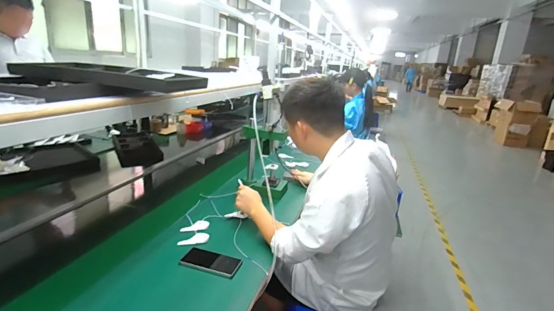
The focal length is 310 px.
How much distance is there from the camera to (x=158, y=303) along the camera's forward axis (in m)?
0.739

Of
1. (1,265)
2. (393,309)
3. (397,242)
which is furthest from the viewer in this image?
(397,242)

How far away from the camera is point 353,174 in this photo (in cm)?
84.3

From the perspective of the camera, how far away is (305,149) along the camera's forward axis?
0.966 meters

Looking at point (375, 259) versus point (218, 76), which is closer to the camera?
point (375, 259)

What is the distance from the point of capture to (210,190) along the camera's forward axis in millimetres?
1348

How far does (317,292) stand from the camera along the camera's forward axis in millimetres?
1055

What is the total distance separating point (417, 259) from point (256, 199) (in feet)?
5.640

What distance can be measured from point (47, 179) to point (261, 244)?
110.2 centimetres

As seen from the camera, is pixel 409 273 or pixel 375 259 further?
pixel 409 273

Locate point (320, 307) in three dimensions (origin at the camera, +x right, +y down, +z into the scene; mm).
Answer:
(151, 526, 1067)

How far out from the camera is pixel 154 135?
2248mm

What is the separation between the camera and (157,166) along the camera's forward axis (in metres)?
1.789

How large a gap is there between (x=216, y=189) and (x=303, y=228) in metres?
0.594

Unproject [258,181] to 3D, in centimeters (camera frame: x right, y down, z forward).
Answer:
(-8.2, 11.9, 139.7)

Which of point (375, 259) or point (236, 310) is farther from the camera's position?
point (375, 259)

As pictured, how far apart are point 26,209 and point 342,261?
1.937 metres

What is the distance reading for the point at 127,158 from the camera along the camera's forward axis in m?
1.752

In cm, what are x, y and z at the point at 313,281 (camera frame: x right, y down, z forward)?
(12.6, 43.1, 106.1)

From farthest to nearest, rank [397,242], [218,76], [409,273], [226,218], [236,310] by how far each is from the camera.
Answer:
[218,76] → [397,242] → [409,273] → [226,218] → [236,310]

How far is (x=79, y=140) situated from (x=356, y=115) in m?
1.965

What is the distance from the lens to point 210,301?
2.476ft

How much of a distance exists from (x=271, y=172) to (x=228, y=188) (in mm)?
202
